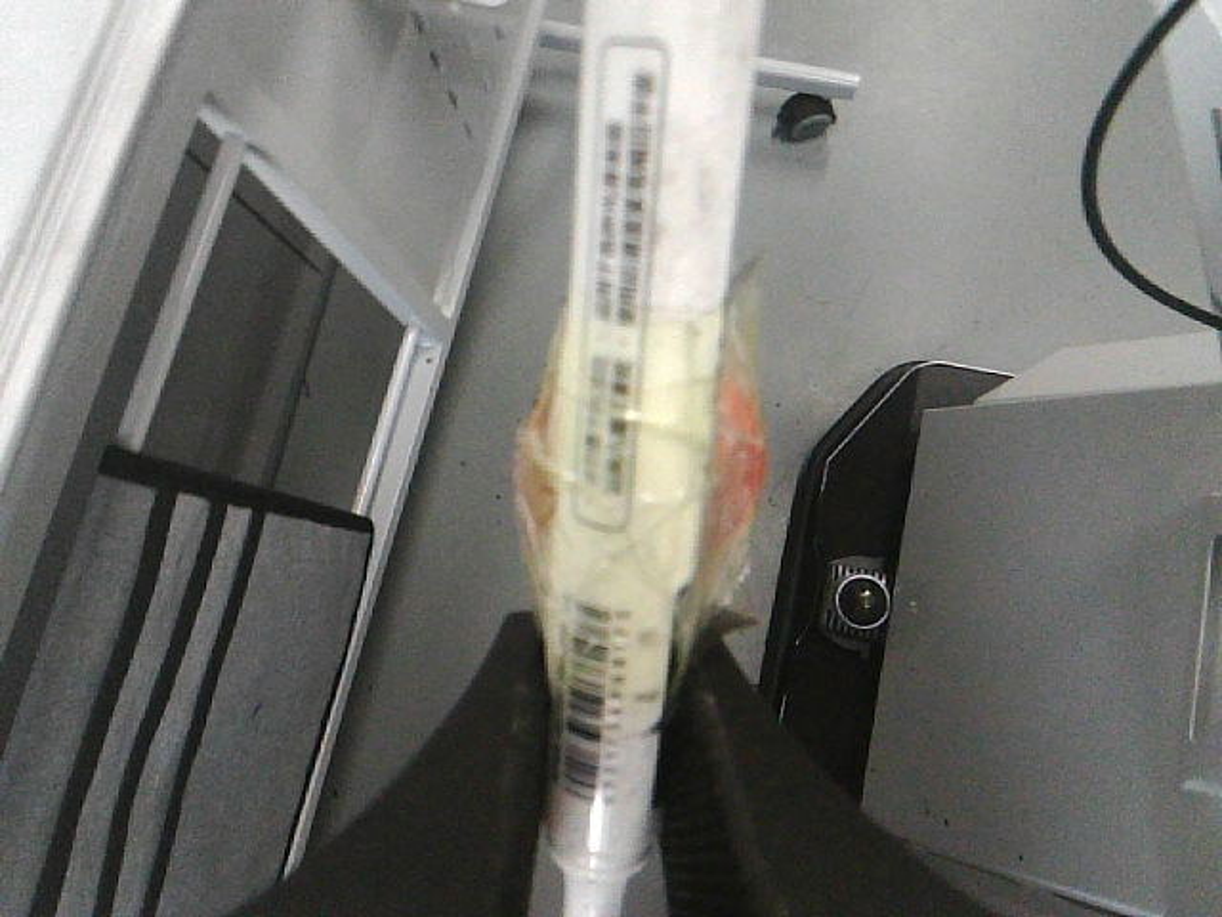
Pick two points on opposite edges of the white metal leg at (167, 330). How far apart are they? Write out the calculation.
Actual size ~ 13.4 cm
Edges: (128, 445), (237, 133)
Size in pixels = sqrt((237 - 128)**2 + (445 - 133)**2) = 330 px
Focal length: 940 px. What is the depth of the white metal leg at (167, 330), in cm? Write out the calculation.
Distance = focal length * actual size / size in pixels = 940 * 13.4 / 330 = 38.2 cm
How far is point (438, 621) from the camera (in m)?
1.049
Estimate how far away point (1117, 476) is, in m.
0.575
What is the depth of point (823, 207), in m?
1.112
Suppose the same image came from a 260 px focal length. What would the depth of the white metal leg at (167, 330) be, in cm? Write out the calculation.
Distance = focal length * actual size / size in pixels = 260 * 13.4 / 330 = 10.6 cm
